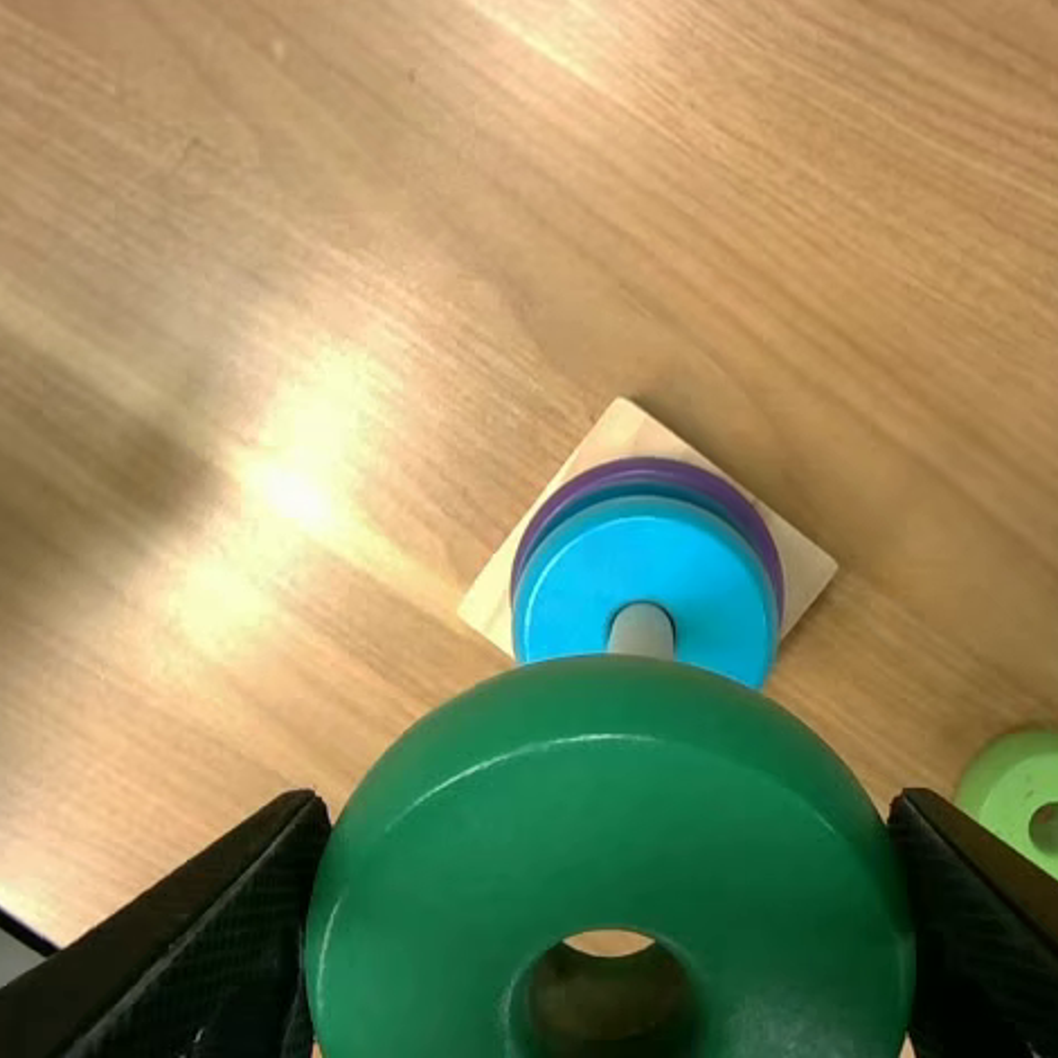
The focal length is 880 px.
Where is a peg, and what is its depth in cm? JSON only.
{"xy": [642, 631], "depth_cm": 18.9}
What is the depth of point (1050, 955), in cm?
6.1
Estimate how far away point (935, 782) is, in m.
0.284
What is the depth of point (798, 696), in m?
0.284
